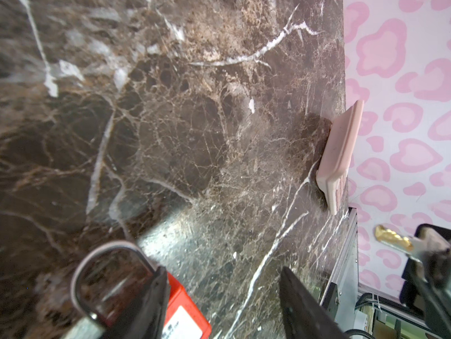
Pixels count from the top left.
Q1. How far past the fingertips, in the pointing direction, is the shallow pink tray located at (332,173)? Answer in cm.
A1. 15.4 cm.

Q2. In which direction and by how much should the end effector translate sideways to align with the code sticker located at (181,327)? Answer in cm.
A2. Left 2.1 cm.

Q3. Estimate how far from the lens the code sticker located at (181,327) is. Answer in cm.
A3. 10.2 cm.

Q4. does the gripper need to shift left to line up with the shallow pink tray located at (332,173)
Reply YES or NO.
A4. NO.

